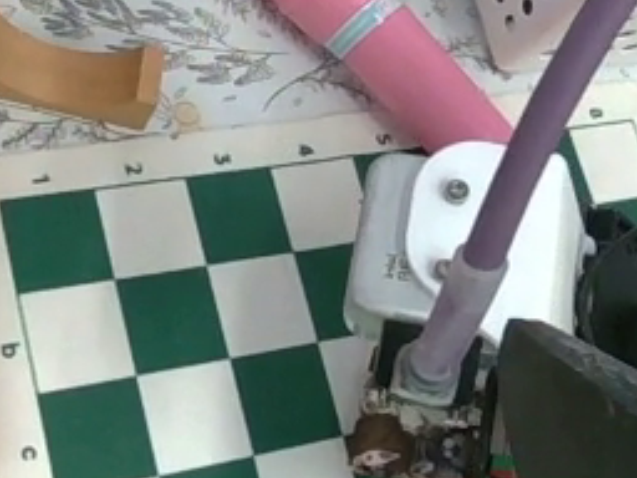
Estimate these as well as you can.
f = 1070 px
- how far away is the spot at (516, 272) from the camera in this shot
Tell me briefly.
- Close to 9.5 inches.
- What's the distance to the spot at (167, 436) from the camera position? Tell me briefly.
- 15.3 inches or so.
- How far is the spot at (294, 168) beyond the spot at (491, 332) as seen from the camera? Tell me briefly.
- Close to 8.1 inches.
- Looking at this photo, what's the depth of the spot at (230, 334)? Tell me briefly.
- About 16.1 inches from the camera.
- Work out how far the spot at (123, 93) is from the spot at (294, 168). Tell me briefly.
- About 3.1 inches.
